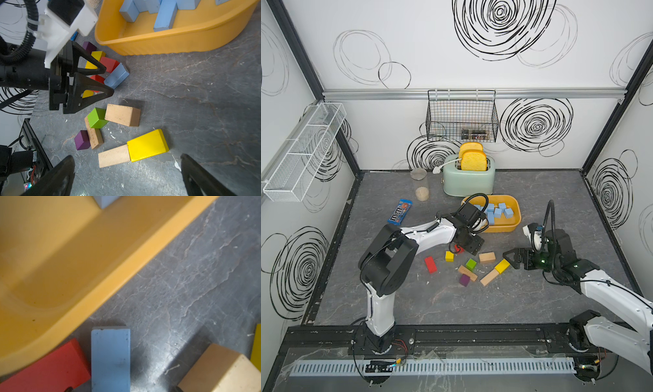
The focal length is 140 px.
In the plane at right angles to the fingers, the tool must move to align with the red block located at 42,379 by 2 inches left and 0 inches up.
